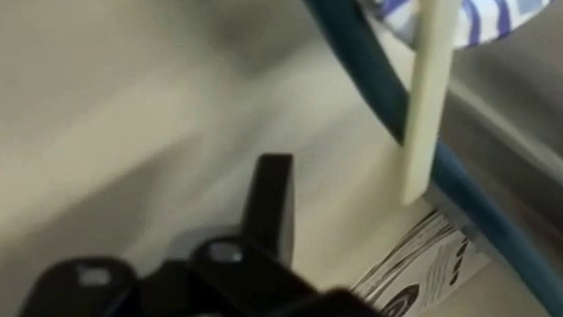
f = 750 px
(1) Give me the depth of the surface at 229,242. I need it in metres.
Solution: 0.119 m
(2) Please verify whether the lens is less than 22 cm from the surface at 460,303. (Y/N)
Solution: N
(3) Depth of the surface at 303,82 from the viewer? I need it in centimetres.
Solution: 20.4 cm
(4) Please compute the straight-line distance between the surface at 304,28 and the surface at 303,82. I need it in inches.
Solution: 0.9 in
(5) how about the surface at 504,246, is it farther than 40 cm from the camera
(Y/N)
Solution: N
